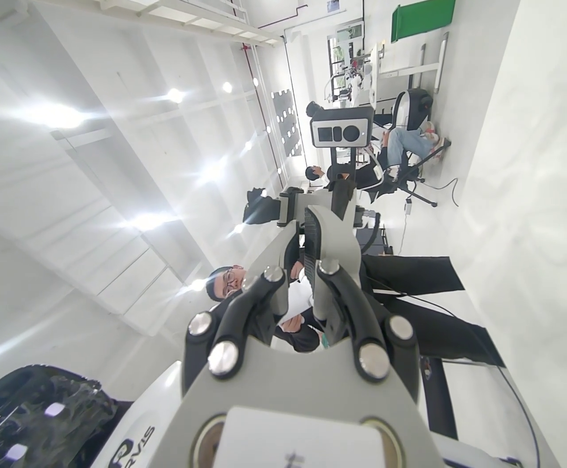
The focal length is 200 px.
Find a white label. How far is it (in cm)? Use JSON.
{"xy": [257, 439], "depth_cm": 4.4}
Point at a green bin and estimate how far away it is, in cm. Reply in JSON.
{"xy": [416, 18], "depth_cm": 176.7}
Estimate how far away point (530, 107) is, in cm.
24.0
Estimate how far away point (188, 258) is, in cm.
336.5
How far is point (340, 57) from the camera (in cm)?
497.4
